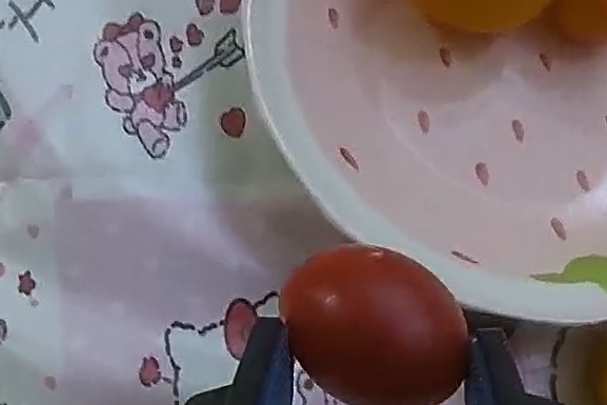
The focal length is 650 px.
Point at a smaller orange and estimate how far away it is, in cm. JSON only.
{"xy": [597, 6], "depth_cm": 23.4}
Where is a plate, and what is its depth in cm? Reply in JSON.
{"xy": [562, 182], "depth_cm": 23.2}
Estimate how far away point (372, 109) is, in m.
0.223
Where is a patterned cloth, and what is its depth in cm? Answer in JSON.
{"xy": [6, 210], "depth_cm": 17.0}
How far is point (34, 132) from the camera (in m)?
0.177
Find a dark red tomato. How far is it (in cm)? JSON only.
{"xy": [375, 324], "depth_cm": 11.3}
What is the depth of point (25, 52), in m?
0.183
